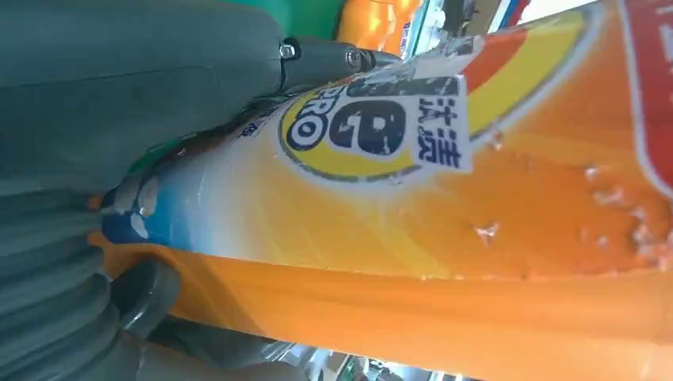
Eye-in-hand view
Pixel (432, 34) sits 36.1 inches from the camera.
